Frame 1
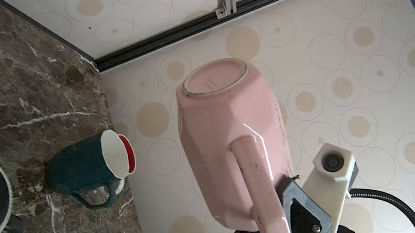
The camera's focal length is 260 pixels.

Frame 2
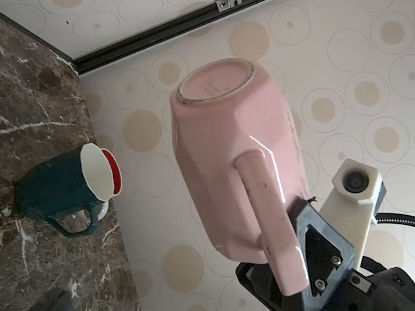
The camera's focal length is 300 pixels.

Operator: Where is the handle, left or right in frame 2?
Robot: Right.
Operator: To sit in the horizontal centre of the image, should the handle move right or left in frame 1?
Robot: Left.
